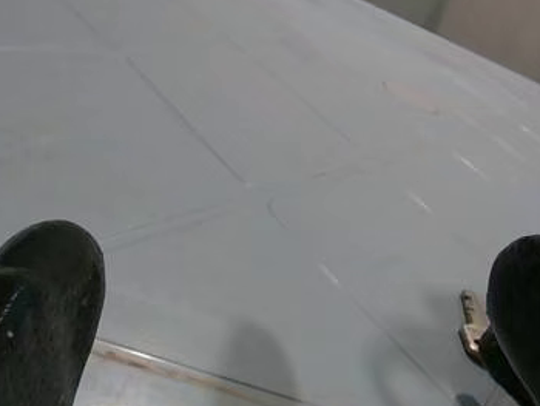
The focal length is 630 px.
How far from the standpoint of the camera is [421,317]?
0.221 metres

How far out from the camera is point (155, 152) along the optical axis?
0.766 ft

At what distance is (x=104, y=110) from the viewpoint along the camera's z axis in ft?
0.800

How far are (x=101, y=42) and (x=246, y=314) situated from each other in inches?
7.08

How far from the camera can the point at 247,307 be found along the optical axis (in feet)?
0.596

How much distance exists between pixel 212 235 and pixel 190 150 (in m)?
0.055

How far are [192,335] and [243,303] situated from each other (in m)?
0.025

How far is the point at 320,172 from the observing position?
28.8cm

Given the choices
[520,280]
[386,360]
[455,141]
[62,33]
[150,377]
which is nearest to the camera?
[520,280]

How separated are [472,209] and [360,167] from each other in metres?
0.072

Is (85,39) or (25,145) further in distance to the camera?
(85,39)

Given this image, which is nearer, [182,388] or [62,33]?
[182,388]

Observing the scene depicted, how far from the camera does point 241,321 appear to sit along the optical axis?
0.575 ft

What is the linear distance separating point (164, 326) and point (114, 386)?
0.087ft

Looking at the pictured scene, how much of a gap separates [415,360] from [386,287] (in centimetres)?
3.5

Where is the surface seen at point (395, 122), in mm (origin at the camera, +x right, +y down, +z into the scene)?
(82, -52, 412)

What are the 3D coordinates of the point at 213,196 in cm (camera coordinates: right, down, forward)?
(-2.0, -0.2, 22.6)

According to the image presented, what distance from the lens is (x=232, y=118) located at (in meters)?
0.295

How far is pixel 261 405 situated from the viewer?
5.97 inches

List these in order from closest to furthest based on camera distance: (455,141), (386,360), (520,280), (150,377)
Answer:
(520,280)
(150,377)
(386,360)
(455,141)

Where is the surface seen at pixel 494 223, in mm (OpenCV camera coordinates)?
(120, 11, 335)

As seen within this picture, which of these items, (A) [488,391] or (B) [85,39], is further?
(B) [85,39]

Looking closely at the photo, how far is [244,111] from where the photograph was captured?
309 mm
